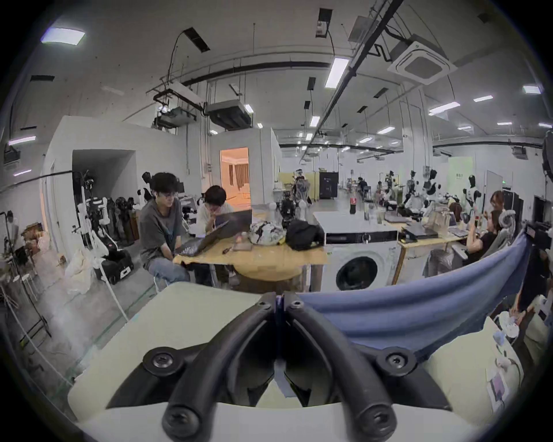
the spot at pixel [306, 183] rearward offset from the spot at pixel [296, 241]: 4.27 metres
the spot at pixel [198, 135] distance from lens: 4.69 metres
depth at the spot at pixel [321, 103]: 6.29 metres
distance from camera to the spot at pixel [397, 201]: 5.00 metres
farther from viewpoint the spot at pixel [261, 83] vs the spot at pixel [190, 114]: The spot at pixel [261, 83]
